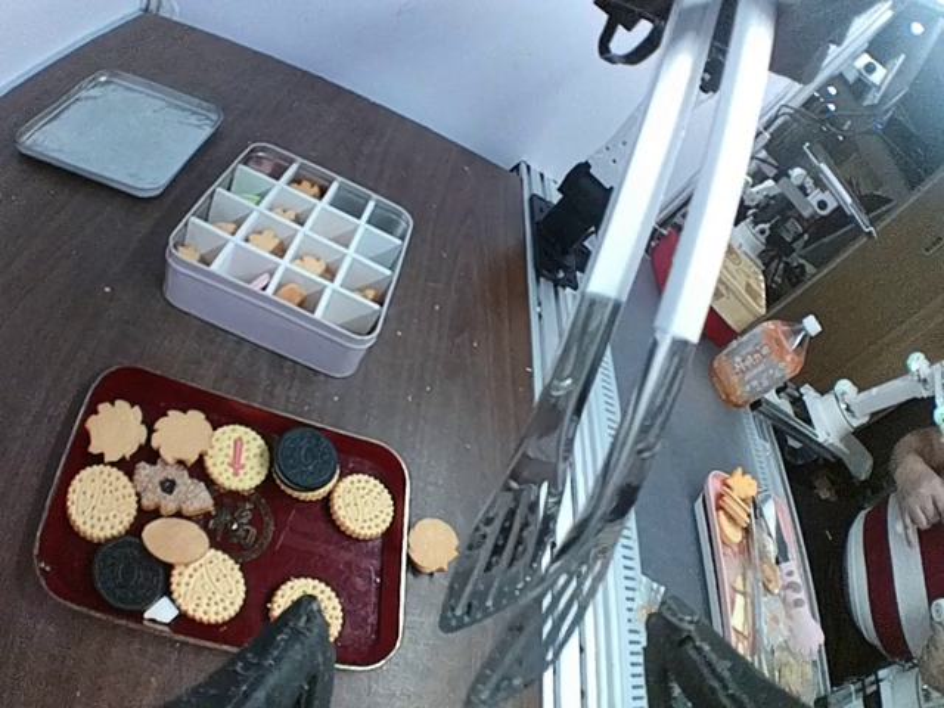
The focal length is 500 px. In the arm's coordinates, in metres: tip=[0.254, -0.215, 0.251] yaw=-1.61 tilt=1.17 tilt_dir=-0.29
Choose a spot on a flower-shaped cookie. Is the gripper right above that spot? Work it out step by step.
Flower-shaped cookie: pixel (165, 487)
Going straight down, the gripper lands at: (288, 660)
Offset right in the image ≈ -0.101 m
Offset up in the image ≈ 0.087 m
Image right, in the arm's axes = (cos(yaw), sin(yaw)) = (cos(-1.61), sin(-1.61)) = (-0.039, -0.999)
Image up, in the arm's axes = (-sin(yaw), cos(yaw)) = (0.999, -0.039)
Move = offset right × image right + offset up × image up = -0.101 × (-0.039, -0.999) + 0.087 × (0.999, -0.039) = (0.091, 0.098) m
New position = tip + move = (0.254, -0.215) + (0.091, 0.098) = (0.345, -0.117) m
Distance to move = √(0.091² + 0.098²) = 0.134 m
Lined up (within 0.02 m)? 0.134 ≥ 0.02, so no
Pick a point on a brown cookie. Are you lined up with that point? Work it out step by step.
Brown cookie: pixel (115, 428)
Going straight down, the gripper lands at: (288, 660)
Offset right in the image ≈ -0.148 m
Offset up in the image ≈ 0.112 m
Image right, in the arm's axes = (cos(yaw), sin(yaw)) = (cos(-1.61), sin(-1.61)) = (-0.039, -0.999)
Image up, in the arm's axes = (-sin(yaw), cos(yaw)) = (0.999, -0.039)
Move = offset right × image right + offset up × image up = -0.148 × (-0.039, -0.999) + 0.112 × (0.999, -0.039) = (0.118, 0.143) m
New position = tip + move = (0.254, -0.215) + (0.118, 0.143) = (0.372, -0.072) m
Distance to move = √(0.118² + 0.143²) = 0.185 m
Lined up (within 0.02 m)? 0.185 ≥ 0.02, so no
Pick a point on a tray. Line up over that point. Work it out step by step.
Tray: pixel (348, 227)
Going straight down, the gripper lands at: (288, 660)
Offset right in the image ≈ -0.034 m (as if seen from straight overhead; perspective puts the point's pixel right of the landing spot)
Offset up in the image ≈ 0.358 m
Image right, in the arm's axes = (cos(yaw), sin(yaw)) = (cos(-1.61), sin(-1.61)) = (-0.039, -0.999)
Image up, in the arm's axes = (-sin(yaw), cos(yaw)) = (0.999, -0.039)
Move = offset right × image right + offset up × image up = -0.034 × (-0.039, -0.999) + 0.358 × (0.999, -0.039) = (0.359, 0.020) m
New position = tip + move = (0.254, -0.215) + (0.359, 0.020) = (0.613, -0.195) m
Distance to move = √(0.359² + 0.020²) = 0.360 m
Already lined up (within 0.02 m)? 0.360 ≥ 0.02, so no
